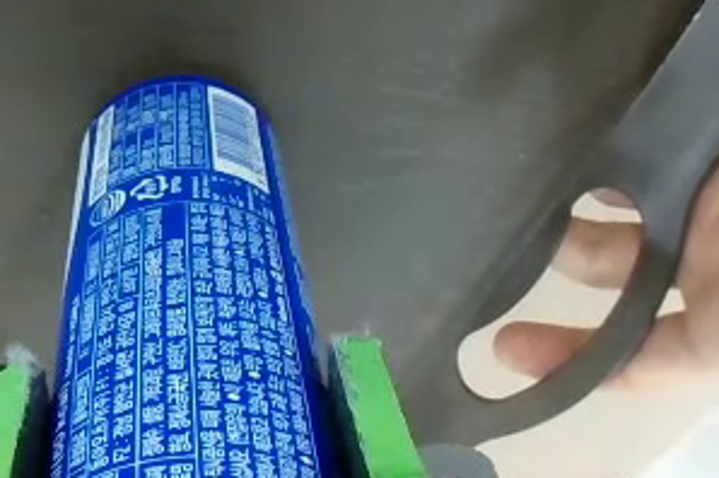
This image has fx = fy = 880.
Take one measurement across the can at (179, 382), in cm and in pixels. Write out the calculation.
True span ≈ 4.2 cm
Opposite edges: (58, 373), (323, 393)
Span in pixels = √((323 − 58)² + (393 − 373)²) = 266 px
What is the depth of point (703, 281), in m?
0.226
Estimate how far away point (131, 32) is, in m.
0.210
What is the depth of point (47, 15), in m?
0.205
